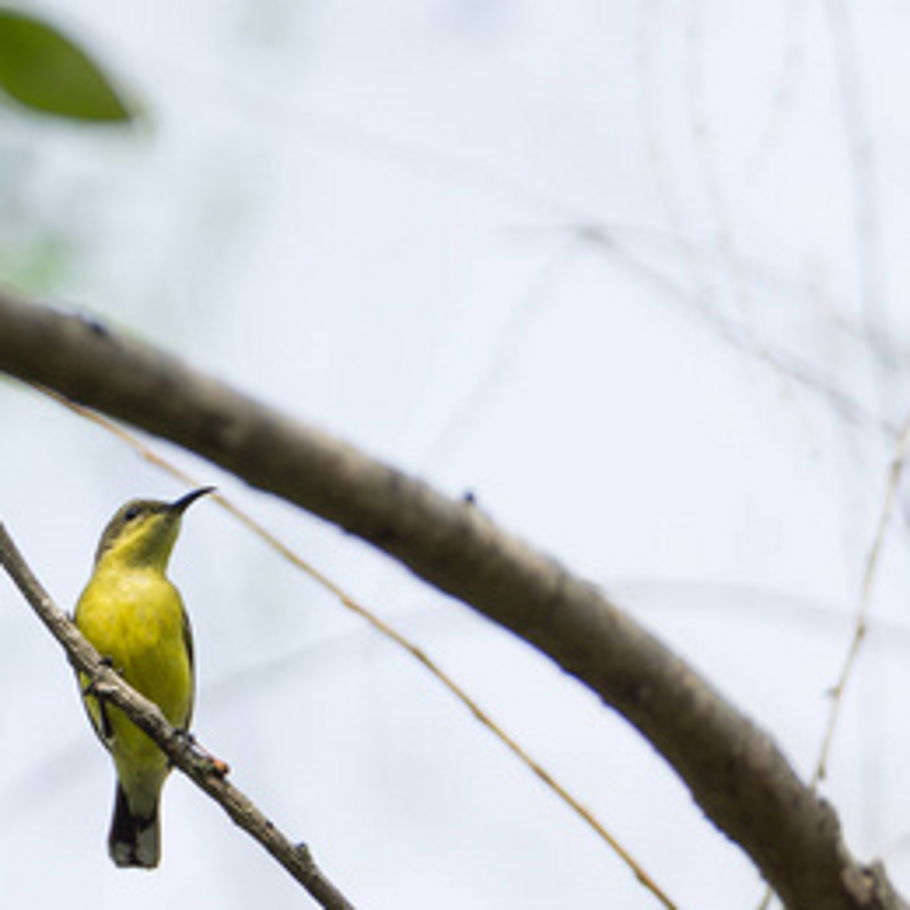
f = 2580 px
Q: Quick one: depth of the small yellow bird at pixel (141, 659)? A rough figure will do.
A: 66 cm
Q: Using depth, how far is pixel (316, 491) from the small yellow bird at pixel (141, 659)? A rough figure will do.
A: 33 cm
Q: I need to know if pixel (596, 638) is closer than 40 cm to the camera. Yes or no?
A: yes
